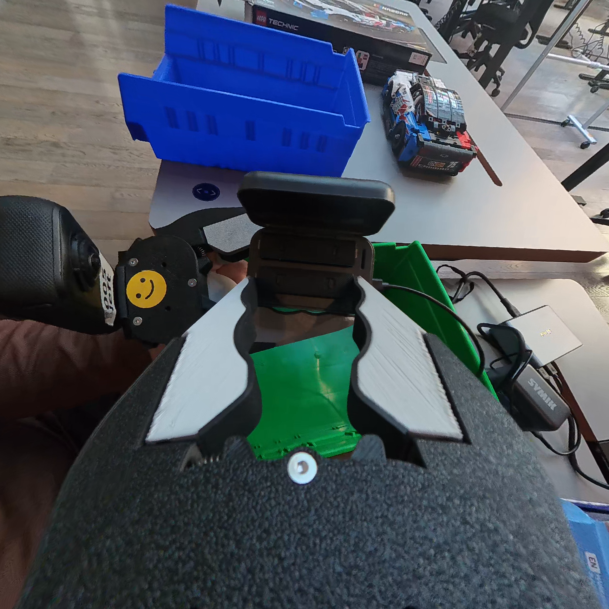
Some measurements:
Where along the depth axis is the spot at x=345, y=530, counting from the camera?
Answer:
4.3 cm
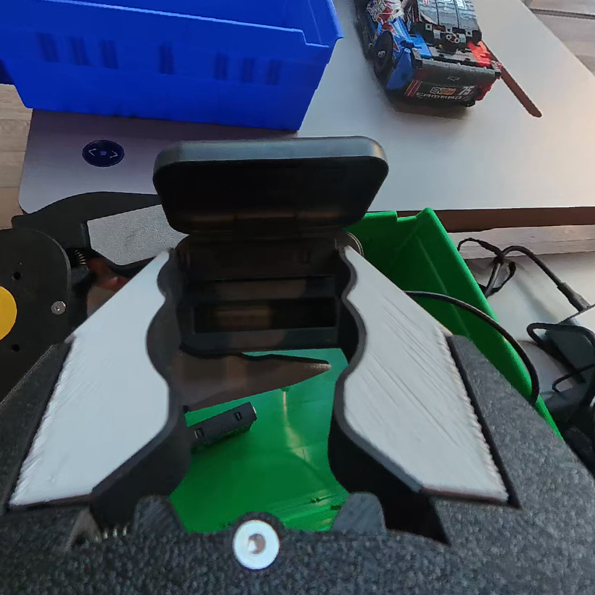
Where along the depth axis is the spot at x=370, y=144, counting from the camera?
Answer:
11.9 cm
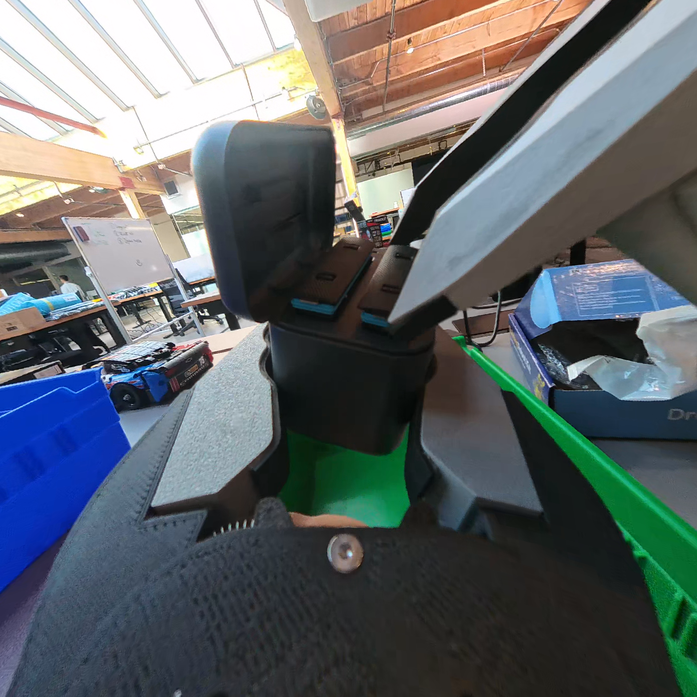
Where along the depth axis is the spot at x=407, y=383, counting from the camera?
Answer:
8.0 cm
